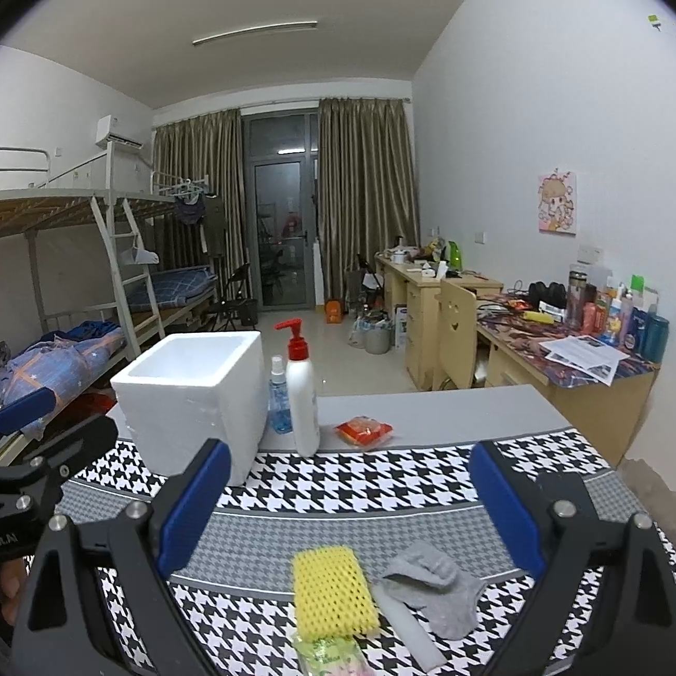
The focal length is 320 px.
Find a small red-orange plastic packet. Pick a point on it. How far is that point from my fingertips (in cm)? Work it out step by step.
Where the fingertips would meet: at (351, 442), depth ~ 12.9 cm
Small red-orange plastic packet: at (363, 430), depth ~ 47.5 cm
Ahead = object depth - fingertip depth = 47.5 - 12.9 = 34.6 cm
Right of the fingertips ~ 2.1 cm
Down from the fingertips ~ 7.9 cm
Distance = sqrt(ahead**2 + right**2 + down**2) = sqrt(34.6**2 + 2.1**2 + 7.9**2) = 35.6 cm
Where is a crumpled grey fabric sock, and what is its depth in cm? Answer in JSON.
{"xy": [431, 587], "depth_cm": 24.1}
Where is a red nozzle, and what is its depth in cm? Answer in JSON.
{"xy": [298, 348], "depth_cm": 41.3}
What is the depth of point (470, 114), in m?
1.79
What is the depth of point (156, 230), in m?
3.40
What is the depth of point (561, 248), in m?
1.22
